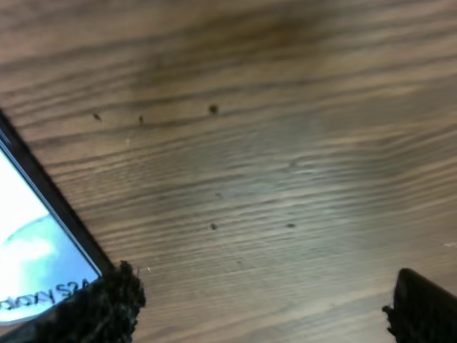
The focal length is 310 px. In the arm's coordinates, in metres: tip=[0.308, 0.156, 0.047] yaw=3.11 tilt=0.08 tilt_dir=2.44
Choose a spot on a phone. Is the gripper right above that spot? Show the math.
Phone: pixel (37, 258)
Going straight down, the gripper lands at: (264, 191)
Gap right in the image: about -0.106 m
Gap up in the image: about -0.028 m
Image right, in the arm's axes = (cos(yaw), sin(yaw)) = (cos(3.11), sin(3.11)) = (-1.000, 0.032)
Image up, in the arm's axes = (-sin(yaw), cos(yaw)) = (-0.032, -1.000)
Move = gap right * image right + gap up * image up = -0.106 * (-1.000, 0.032) + (-0.028) * (-0.032, -1.000) = (0.107, 0.025) m
New position = tip + move = (0.308, 0.156) + (0.107, 0.025) = (0.415, 0.181) m
Length of the move = sqrt(0.107^2 + 0.025^2) = 0.110 m
Lined up (within 0.02 m)? 0.110 >= 0.02, so no
